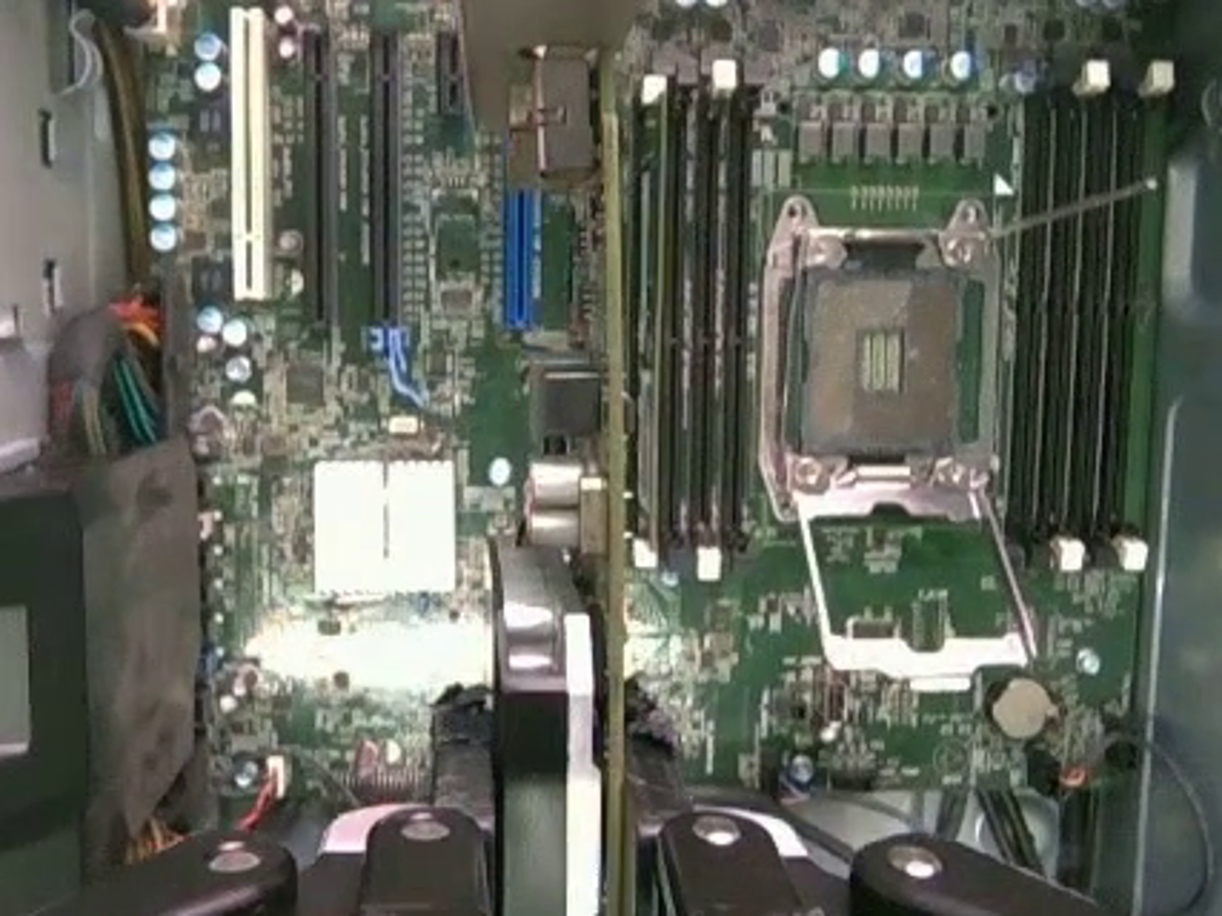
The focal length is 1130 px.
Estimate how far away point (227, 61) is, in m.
0.34
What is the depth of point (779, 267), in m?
0.35
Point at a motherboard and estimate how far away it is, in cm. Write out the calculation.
Pixel: (888, 113)
Opposite edges: (167, 354), (1158, 291)
Size in pixels = sqrt((1158 - 167)**2 + (354 - 291)**2) = 993 px
Real size ~ 31.2 cm
Depth = focal length * real size / size in pixels = 1130 * 31.2 / 993 = 35.5 cm
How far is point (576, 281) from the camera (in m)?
0.35
